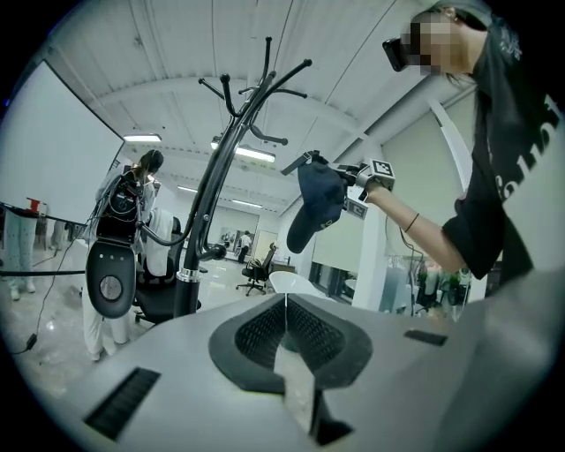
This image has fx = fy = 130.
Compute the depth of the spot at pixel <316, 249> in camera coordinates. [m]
2.89 m
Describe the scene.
A fisheye view shows a bright indoor room with a white ceiling and long ceiling lights. A person in a dark shirt on the right holds out a dark item with a hand-worn device near a black rack with branching arms. Another person stands on the left, and office chairs are in the background.
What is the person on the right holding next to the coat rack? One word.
Cap
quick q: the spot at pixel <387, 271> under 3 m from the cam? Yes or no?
Yes
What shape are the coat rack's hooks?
They are curved arms with rounded tips.
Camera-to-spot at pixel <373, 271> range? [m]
1.15 m
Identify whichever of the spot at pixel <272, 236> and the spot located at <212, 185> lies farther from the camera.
The spot at pixel <272, 236>
